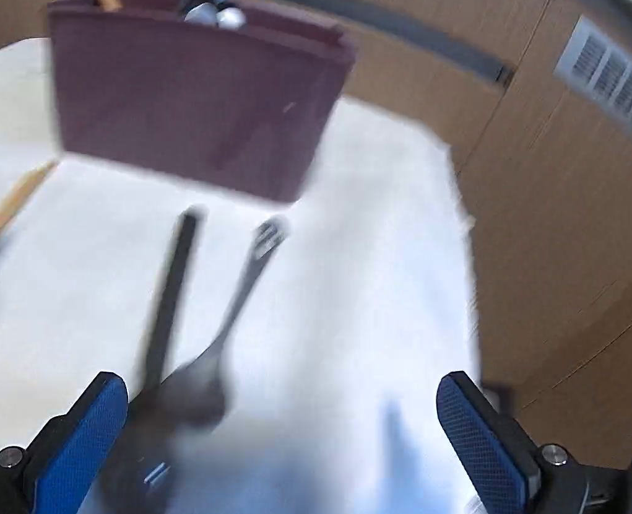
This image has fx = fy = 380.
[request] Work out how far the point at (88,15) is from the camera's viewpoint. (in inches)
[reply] 5.8in
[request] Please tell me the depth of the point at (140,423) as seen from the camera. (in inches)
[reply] 4.9in
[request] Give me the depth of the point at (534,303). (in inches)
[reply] 22.0in
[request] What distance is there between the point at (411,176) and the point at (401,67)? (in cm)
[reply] 15.0cm
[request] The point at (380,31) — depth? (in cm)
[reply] 34.5cm
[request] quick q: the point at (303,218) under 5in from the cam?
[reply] no
